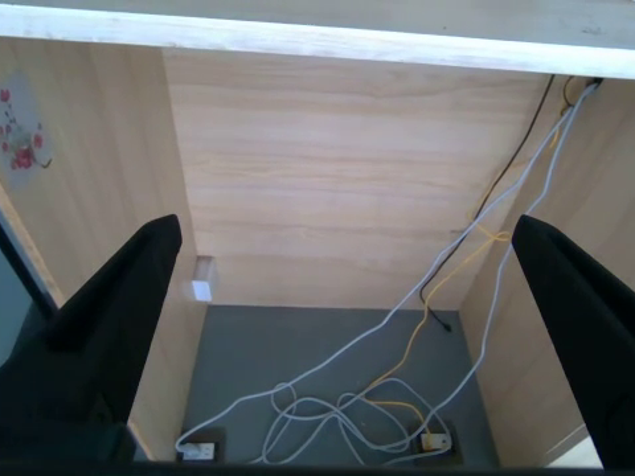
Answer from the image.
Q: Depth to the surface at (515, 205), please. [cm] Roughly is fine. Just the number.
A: 100
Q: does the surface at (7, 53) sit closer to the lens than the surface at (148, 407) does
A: yes
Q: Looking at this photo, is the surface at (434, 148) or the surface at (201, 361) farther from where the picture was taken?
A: surface at (201, 361)
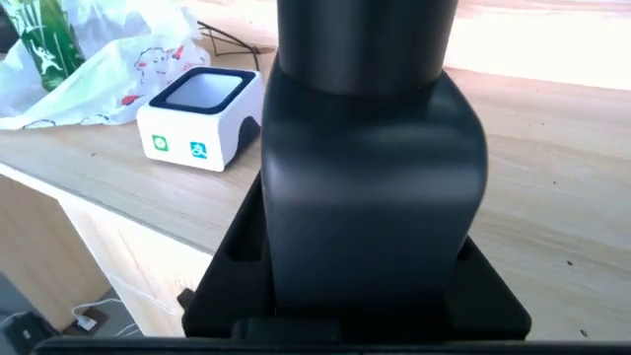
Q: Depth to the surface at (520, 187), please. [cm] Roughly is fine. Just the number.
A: 33
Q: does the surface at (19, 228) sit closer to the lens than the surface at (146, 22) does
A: no
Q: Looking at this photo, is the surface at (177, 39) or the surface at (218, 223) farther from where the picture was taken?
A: surface at (177, 39)
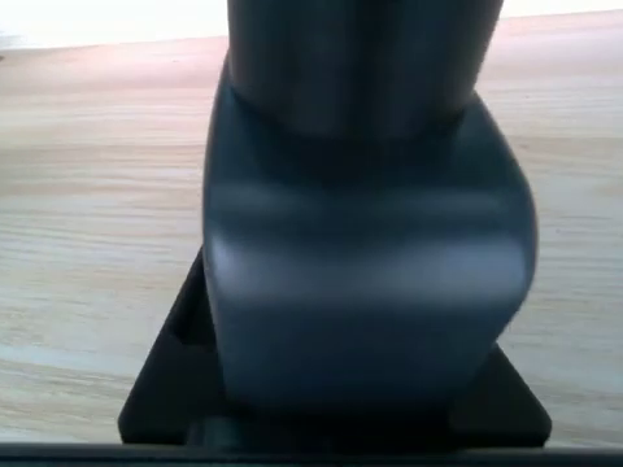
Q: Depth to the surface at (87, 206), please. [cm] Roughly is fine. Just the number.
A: 24
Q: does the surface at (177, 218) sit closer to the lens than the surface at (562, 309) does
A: no
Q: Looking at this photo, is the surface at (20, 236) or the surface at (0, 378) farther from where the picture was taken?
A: surface at (20, 236)
